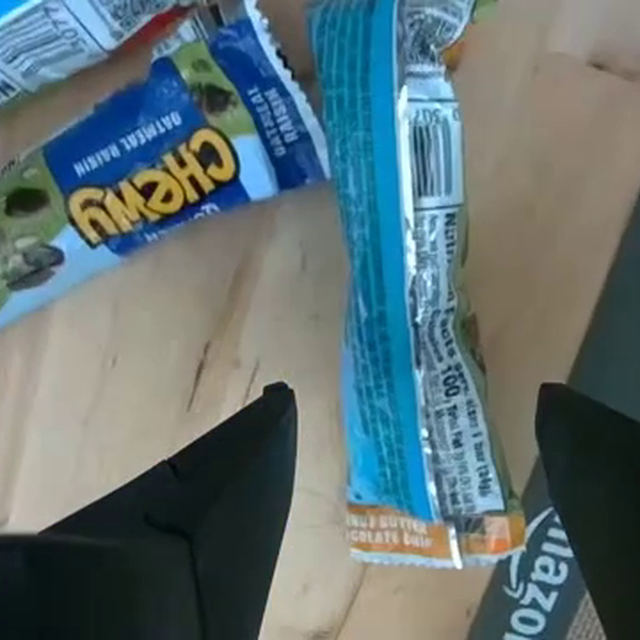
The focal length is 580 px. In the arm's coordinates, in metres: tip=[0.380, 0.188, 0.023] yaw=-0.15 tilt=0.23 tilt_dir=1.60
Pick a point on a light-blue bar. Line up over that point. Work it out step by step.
Light-blue bar: at (415, 304)
Going straight down, the gripper lands at: (430, 403)
Error right in the image ~ -0.003 m
Error up in the image ~ 0.020 m
Image right, in the arm's axes = (cos(yaw), sin(yaw)) = (cos(-0.15), sin(-0.15)) = (0.989, -0.149)
Image up, in the arm's axes = (-sin(yaw), cos(yaw)) = (0.149, 0.989)
Move = error right * image right + error up * image up = -0.003 * (0.989, -0.149) + 0.020 * (0.149, 0.989) = (0.000, 0.020) m
Target = tip + move = (0.380, 0.188) + (0.000, 0.020) = (0.380, 0.208) m
Length of the move = sqrt(0.000**2 + 0.020**2) = 0.02000 m
Lined up to begin with (within 0.02 m)? 0.02000 >= 0.02, so no
